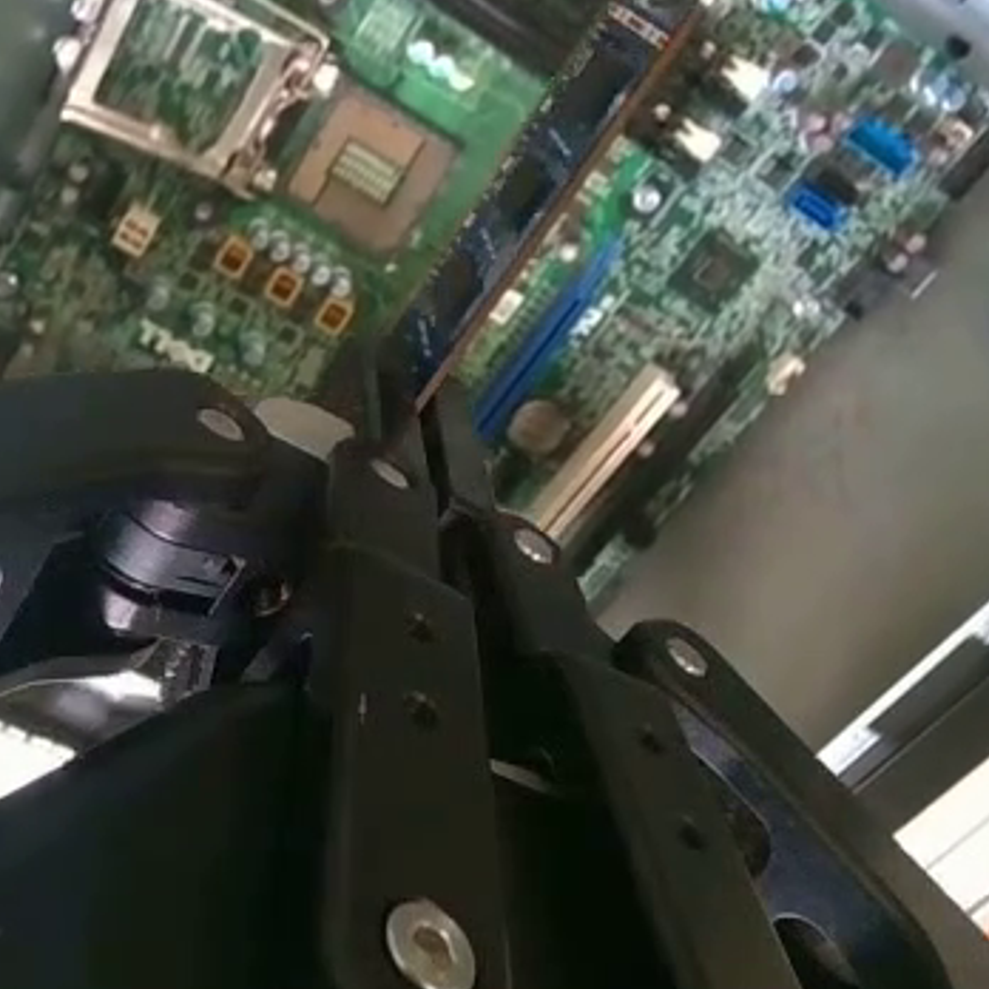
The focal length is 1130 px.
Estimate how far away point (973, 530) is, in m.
0.282
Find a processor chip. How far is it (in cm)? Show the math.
Pixel: (368, 171)
Opposite edges: (331, 227), (403, 115)
Apparent size = sqrt((403 - 331)^2 + (227 - 115)^2) = 133 px
Physical size ≈ 4.1 cm
Distance = focal length * physical size / apparent size = 1130 * 4.1 / 133 = 34.8 cm
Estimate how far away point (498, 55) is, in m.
0.326
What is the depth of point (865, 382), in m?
0.347
